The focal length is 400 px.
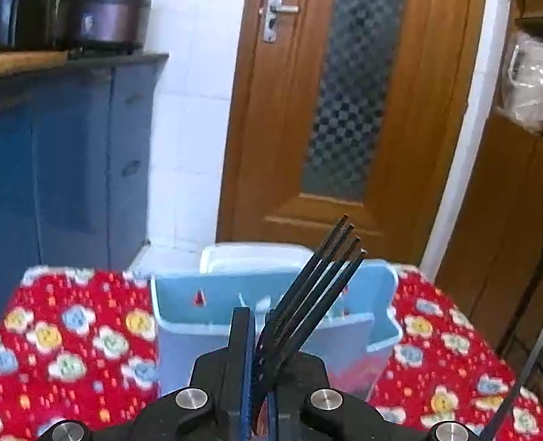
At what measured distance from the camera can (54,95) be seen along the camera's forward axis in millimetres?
718

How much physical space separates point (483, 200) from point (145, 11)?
4.153 feet

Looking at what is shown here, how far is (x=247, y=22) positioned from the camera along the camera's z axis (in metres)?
1.26

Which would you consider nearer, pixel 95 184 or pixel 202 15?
pixel 95 184

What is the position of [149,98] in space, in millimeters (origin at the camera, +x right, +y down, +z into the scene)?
(-436, -437, 1342)

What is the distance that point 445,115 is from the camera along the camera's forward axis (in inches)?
53.80

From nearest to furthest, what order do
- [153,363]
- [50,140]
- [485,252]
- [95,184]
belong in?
1. [153,363]
2. [50,140]
3. [95,184]
4. [485,252]

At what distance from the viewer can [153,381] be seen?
345 millimetres

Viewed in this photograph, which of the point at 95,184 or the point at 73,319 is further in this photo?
the point at 95,184

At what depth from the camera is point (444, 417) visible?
0.32m

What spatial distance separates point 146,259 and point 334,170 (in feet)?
2.67

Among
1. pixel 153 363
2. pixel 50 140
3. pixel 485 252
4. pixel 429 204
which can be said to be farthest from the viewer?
pixel 429 204

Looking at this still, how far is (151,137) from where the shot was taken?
4.800ft

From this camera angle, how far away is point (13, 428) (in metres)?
0.25

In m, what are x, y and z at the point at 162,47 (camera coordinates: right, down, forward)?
(-0.393, -0.630, 1.324)

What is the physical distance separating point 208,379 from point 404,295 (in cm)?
49.3

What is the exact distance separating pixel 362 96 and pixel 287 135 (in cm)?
30.8

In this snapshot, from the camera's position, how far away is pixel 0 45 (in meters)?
0.71

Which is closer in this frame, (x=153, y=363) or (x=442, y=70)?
(x=153, y=363)

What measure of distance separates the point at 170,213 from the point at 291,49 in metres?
0.80

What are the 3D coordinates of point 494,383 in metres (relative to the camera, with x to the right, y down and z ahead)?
(0.262, 0.191, 0.389)

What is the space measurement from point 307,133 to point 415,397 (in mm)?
1164

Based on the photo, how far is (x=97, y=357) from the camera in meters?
0.36
